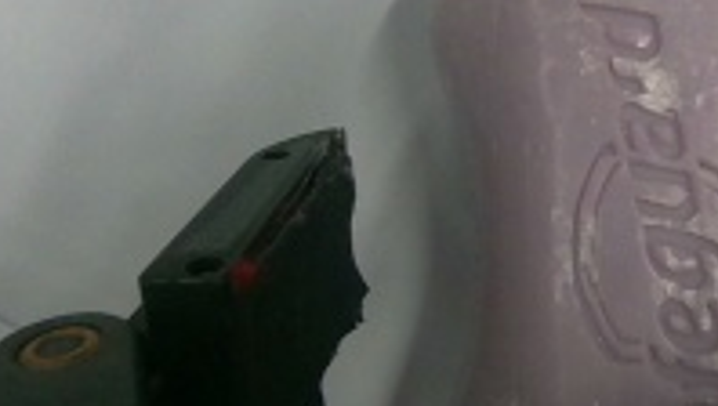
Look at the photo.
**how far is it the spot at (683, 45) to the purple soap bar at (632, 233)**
~0.024 m

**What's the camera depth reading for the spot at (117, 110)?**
~0.123 m

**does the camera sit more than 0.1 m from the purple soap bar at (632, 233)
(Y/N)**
N

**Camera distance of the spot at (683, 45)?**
~0.080 m

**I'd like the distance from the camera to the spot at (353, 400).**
~0.115 m

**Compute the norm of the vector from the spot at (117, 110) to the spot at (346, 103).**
~0.033 m

